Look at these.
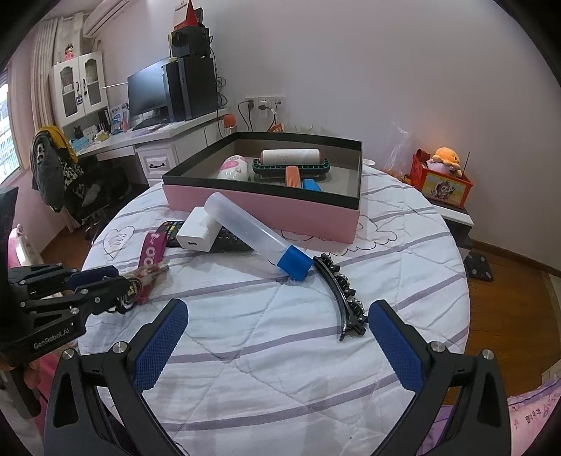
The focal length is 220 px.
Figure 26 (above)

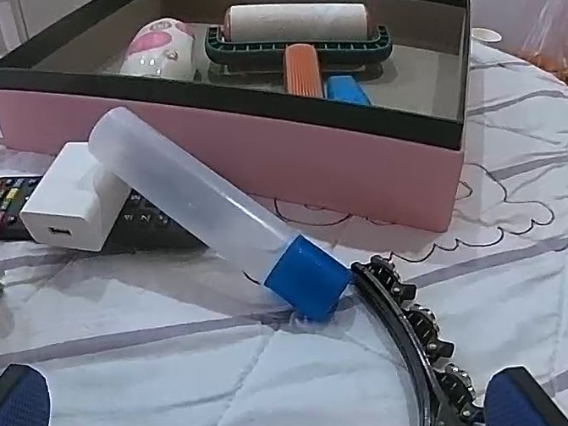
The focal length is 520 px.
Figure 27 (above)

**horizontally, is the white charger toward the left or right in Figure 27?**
left

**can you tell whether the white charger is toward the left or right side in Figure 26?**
left

